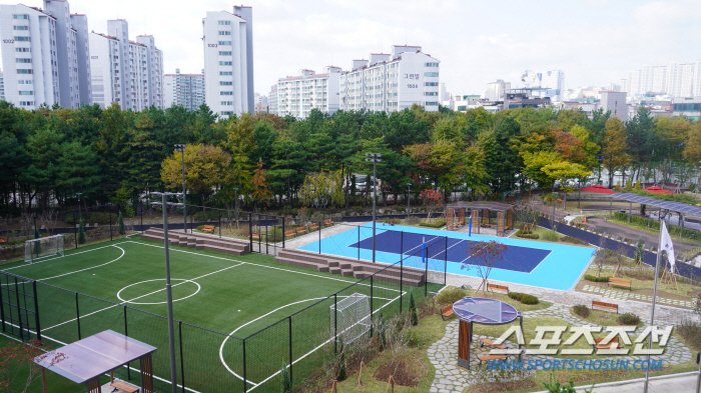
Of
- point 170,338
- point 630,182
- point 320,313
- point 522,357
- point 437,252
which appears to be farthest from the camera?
point 630,182

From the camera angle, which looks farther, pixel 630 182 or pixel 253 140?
pixel 630 182

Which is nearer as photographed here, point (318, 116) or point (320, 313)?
point (320, 313)

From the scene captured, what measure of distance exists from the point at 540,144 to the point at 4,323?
4374 cm

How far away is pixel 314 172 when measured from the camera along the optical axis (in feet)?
134

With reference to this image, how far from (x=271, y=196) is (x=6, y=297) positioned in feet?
72.8

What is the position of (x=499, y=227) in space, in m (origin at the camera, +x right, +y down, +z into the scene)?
(11.02, 2.30, 33.59)

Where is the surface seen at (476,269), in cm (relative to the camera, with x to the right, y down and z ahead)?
(682, 397, 2461)

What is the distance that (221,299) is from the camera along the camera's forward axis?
20.0 m

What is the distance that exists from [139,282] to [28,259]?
28.7ft

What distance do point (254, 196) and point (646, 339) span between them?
29.1 metres

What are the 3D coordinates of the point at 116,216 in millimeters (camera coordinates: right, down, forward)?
(-18716, 1603, 36281)

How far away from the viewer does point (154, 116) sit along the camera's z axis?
38438 mm

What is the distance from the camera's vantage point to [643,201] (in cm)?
2827

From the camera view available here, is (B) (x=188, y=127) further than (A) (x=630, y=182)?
No

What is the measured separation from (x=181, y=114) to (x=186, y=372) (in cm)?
3234

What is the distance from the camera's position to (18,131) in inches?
1312

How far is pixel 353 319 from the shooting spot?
594 inches

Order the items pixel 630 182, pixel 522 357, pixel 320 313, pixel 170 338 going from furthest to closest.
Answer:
1. pixel 630 182
2. pixel 320 313
3. pixel 522 357
4. pixel 170 338

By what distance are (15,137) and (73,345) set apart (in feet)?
89.5

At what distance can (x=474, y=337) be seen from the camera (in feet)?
52.2

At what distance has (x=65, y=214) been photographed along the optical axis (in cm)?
3544

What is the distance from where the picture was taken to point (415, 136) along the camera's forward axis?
4425cm
